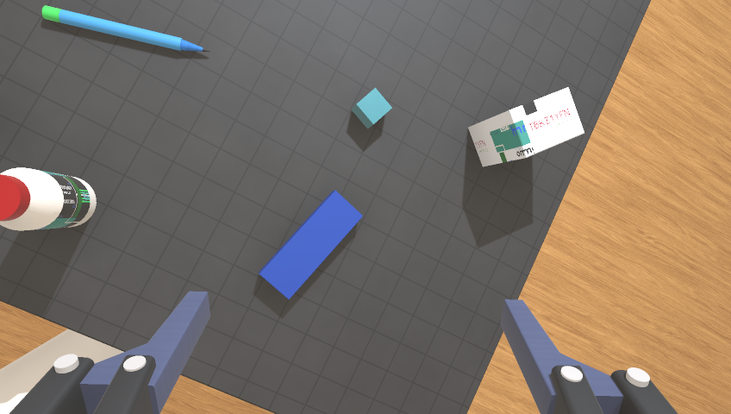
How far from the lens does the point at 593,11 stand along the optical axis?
517mm

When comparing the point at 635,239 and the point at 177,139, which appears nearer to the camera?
the point at 177,139

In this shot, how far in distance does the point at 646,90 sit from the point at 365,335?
1460 mm

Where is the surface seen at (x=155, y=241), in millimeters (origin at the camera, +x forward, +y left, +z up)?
(414, 189, -31)

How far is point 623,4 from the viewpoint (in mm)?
525

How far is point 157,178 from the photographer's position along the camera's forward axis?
1.363 ft

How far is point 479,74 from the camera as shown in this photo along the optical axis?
0.485m

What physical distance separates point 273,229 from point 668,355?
1.567 meters

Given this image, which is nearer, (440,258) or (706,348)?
(440,258)

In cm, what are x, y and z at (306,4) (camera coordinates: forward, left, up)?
(44.7, 5.7, 19.6)

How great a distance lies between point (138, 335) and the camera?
410 millimetres

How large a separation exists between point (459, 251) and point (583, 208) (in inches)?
43.77

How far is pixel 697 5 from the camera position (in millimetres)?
1531

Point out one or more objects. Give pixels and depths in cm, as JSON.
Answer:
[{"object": "bottle", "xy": [43, 200], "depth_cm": 31.6}, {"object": "box", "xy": [527, 128], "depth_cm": 40.3}, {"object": "marker", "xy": [118, 29], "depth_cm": 40.0}, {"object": "block", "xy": [310, 244], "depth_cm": 42.4}, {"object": "cube", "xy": [371, 108], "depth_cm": 43.4}]

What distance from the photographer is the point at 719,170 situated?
1542 mm

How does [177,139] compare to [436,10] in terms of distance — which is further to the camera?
[436,10]

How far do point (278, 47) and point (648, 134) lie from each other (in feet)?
4.737

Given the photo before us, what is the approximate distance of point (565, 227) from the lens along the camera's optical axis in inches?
55.60
